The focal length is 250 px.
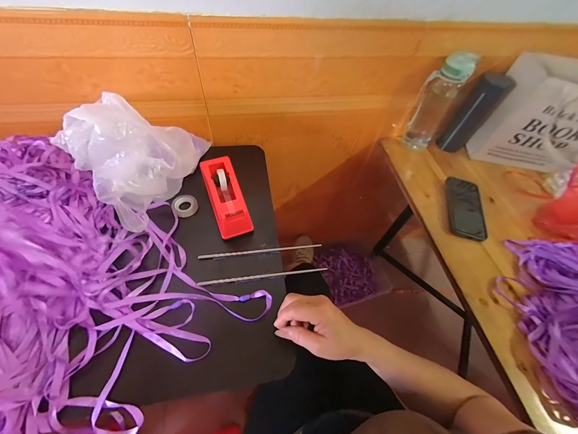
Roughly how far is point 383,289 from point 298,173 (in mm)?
730

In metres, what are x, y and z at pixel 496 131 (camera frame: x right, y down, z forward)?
(0.534, -0.220, 0.635)

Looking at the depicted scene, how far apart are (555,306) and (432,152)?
42.9 cm

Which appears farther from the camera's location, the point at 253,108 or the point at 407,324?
the point at 407,324

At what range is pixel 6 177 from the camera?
0.426 meters

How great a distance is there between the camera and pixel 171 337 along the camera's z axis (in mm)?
367

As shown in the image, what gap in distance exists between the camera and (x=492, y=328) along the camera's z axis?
0.444m

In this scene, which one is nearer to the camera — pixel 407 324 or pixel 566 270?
pixel 566 270

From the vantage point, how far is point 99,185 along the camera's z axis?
38.1 cm

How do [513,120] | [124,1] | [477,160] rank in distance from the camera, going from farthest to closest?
[477,160], [513,120], [124,1]

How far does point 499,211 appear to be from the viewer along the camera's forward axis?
0.601m

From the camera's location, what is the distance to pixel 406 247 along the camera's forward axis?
1.363 metres

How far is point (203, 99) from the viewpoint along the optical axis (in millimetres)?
532

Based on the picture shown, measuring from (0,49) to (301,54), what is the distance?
501 mm

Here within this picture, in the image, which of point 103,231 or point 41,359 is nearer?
point 41,359

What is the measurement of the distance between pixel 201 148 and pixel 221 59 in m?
0.186

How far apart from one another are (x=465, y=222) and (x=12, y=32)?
111.2cm

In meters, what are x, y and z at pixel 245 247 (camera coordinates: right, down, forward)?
(-0.082, 0.058, 0.469)

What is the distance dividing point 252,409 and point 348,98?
2.281 feet

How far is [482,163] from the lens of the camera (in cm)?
66.8

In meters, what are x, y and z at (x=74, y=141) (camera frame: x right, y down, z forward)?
(-0.304, -0.108, 0.351)

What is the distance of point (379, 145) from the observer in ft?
2.378

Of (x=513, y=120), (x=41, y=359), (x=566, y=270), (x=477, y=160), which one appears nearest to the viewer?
(x=41, y=359)
